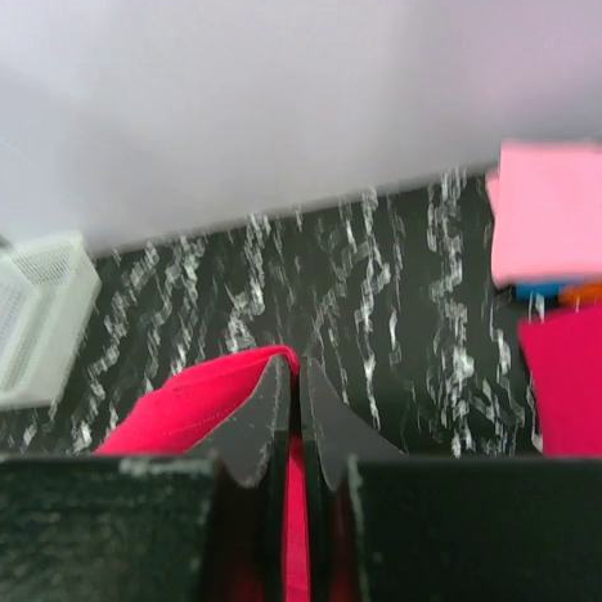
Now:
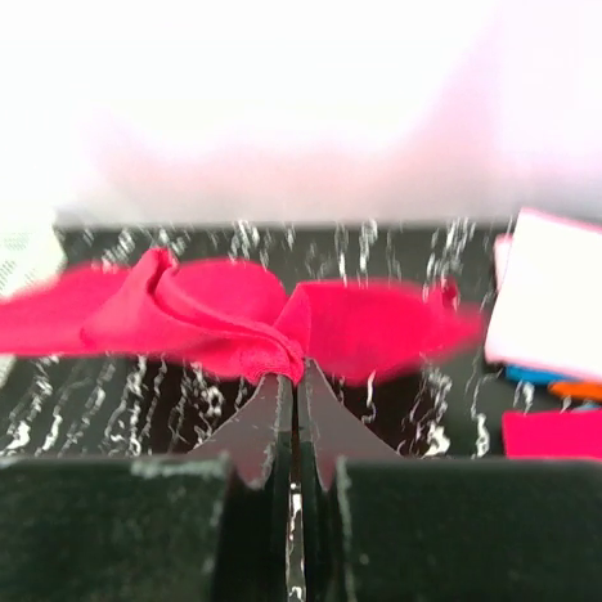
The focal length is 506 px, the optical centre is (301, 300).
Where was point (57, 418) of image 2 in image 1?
[112, 414]
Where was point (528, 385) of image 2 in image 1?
[538, 299]
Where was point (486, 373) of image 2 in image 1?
[498, 295]
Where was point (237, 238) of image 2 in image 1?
[250, 231]
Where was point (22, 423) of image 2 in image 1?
[83, 423]
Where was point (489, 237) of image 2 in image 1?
[481, 180]
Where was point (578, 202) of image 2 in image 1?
[557, 127]
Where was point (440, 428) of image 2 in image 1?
[463, 350]
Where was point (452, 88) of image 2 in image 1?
[413, 41]
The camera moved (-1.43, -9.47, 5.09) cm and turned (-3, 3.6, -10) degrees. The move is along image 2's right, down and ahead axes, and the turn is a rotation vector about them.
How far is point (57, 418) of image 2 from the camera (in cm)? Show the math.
Same point in image 1: (112, 414)
Lens distortion: small
Without the rotation = (112, 414) rotated by (3, -3.6, 10) degrees = (62, 351)
Disparity in y = 351 − 418 = -67 px
Pixels from centre = 351 − 300 = 51 px
Depth = (focal length × move down − pixels from centre × move ahead) / disparity = (506 × (-9.47) − 51 × 5.09) / (-67) = (-4791.82 − 259.59) / (-67) = -5051.41 / (-67) = 75.4 cm
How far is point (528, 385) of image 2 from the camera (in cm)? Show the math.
Same point in image 1: (538, 299)
Lens distortion: small
Without the rotation = (538, 299) rotated by (3, -3.6, 10) degrees = (499, 310)
Disparity in y = 310 − 385 = -75 px
Pixels from centre = 310 − 300 = 10 px
Depth = (focal length × move down − pixels from centre × move ahead) / disparity = (506 × (-9.47) − 10 × 5.09) / (-75) = (-4791.82 − 50.9) / (-75) = -4842.72 / (-75) = 64.6 cm
